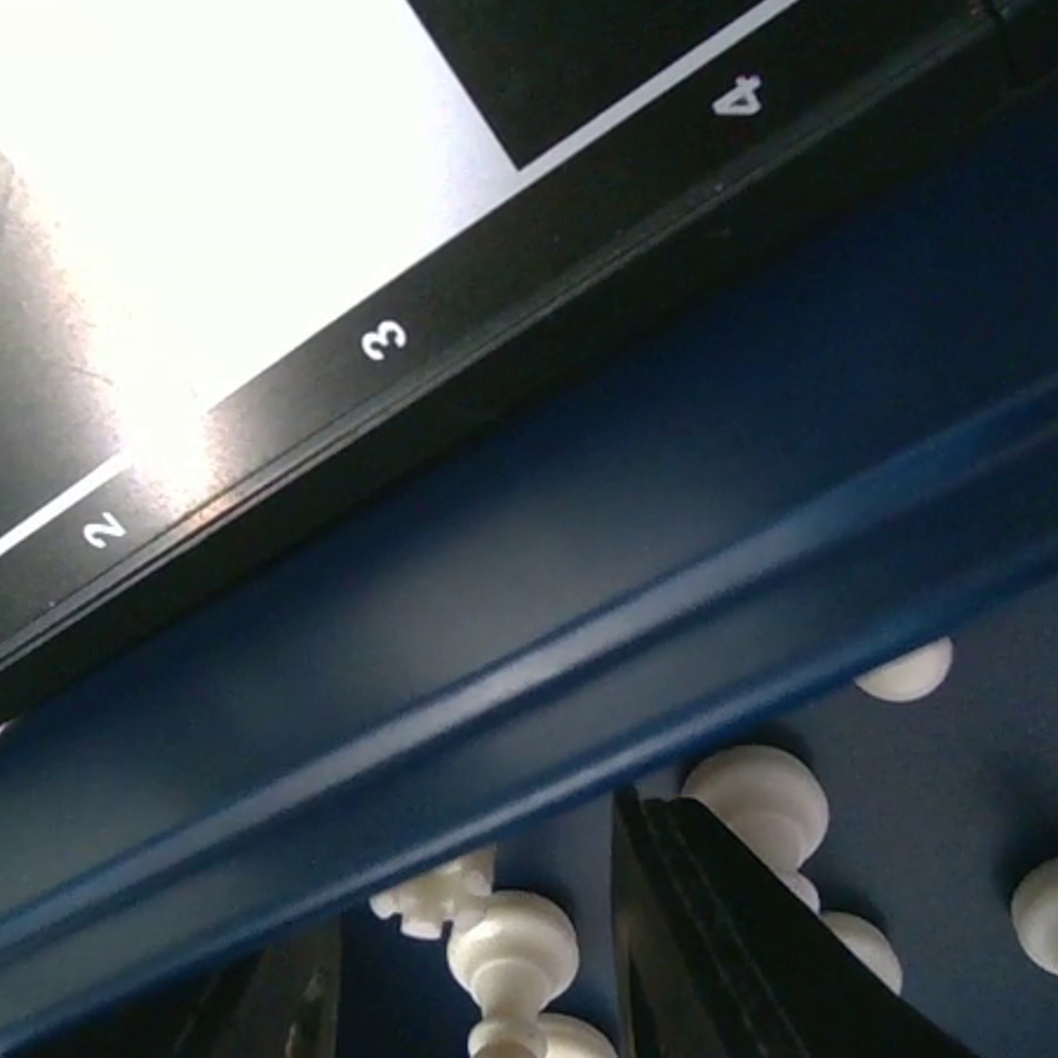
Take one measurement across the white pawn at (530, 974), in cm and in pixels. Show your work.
Real span ≈ 1.5 cm
Endpoints: (452, 974), (577, 974)
Span in pixels = 577 − 452 = 125 px
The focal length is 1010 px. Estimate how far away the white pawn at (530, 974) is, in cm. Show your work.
Distance from the camera = focal length × real span ÷ span in pixels = 1010 × 1.5 ÷ 125 = 12.1 cm
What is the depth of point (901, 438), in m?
0.048
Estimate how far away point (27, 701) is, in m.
0.100
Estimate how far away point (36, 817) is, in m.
0.077
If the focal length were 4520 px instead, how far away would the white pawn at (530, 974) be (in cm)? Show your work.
Distance from the camera = focal length × real span ÷ span in pixels = 4520 × 1.5 ÷ 125 = 54.2 cm
